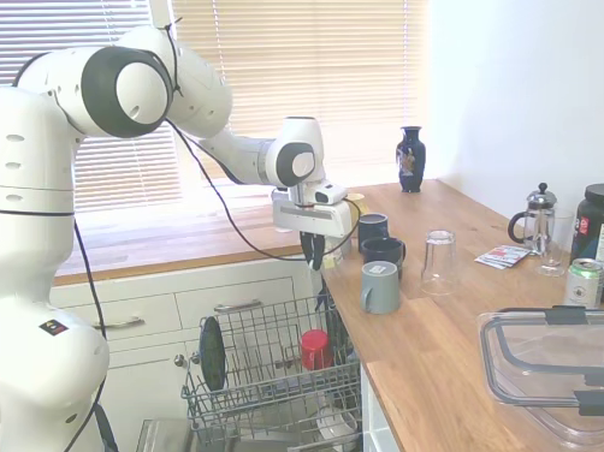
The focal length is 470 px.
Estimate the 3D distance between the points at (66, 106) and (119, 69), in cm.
8.7
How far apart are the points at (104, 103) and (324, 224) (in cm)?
56.6
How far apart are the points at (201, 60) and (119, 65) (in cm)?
18.6
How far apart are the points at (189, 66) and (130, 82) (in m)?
0.150
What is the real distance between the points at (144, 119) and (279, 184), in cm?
37.8
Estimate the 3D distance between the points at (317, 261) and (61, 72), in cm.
65.5
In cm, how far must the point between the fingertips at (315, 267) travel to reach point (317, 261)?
2.9
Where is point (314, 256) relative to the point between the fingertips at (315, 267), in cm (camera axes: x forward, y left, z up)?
-2.6, 0.1, 2.6
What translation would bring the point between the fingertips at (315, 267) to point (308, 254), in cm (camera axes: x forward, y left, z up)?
-1.9, 1.6, 3.1
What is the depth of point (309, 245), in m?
1.097
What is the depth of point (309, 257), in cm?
111.0
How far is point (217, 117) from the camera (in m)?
0.727
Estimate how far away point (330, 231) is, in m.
1.035
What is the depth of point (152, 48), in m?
0.622
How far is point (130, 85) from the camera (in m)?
0.534
